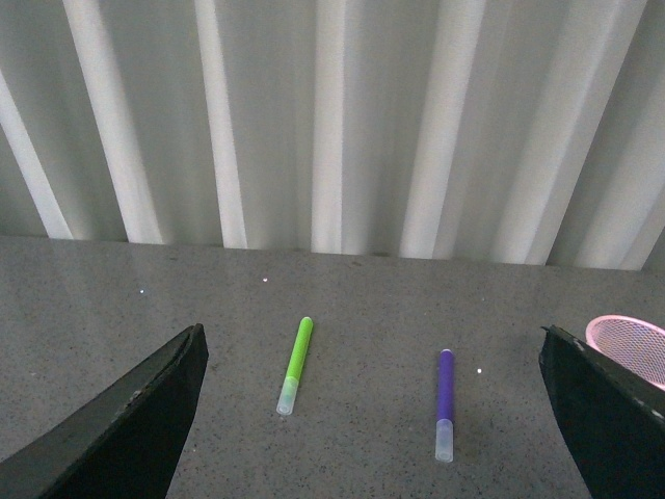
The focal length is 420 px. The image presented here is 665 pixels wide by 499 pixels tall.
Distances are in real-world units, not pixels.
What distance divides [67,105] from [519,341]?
70.9 centimetres

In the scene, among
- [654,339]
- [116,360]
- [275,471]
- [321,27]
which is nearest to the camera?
[275,471]

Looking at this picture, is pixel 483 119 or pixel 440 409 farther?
pixel 483 119

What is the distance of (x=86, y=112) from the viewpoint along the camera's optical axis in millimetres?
599

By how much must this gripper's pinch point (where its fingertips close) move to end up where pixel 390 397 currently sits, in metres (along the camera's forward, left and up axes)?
(0.335, -0.052, -0.128)

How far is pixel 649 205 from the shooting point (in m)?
0.613

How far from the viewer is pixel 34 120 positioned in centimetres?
57.4

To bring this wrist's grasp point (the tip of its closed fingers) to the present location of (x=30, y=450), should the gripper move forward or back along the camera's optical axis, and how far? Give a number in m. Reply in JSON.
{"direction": "back", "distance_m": 0.041}

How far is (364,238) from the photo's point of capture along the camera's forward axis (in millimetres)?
679

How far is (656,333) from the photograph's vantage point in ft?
1.330

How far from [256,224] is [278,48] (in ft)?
0.843

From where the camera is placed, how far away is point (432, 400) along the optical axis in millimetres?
436

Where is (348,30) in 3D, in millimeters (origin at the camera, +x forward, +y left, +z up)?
(488, -19, 266)

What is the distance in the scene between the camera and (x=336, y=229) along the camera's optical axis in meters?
0.649

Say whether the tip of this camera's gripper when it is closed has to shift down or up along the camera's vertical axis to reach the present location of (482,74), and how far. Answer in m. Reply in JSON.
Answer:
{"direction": "up", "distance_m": 0.252}

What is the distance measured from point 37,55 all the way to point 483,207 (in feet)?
2.217

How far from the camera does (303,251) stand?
0.727m

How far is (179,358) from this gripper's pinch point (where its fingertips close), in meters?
0.044

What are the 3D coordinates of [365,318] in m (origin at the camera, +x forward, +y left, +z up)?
(0.545, -0.043, -0.083)

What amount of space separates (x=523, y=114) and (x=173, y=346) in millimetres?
619

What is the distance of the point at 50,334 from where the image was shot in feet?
1.620

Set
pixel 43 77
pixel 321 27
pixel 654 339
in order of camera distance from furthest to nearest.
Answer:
1. pixel 43 77
2. pixel 321 27
3. pixel 654 339

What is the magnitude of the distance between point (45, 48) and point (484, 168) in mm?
637

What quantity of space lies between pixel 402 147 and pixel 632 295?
1.353ft

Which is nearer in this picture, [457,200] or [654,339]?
[654,339]

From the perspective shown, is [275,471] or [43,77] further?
[43,77]

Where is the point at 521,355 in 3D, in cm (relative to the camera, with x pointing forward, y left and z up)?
(50.0, -22.9, -12.1)
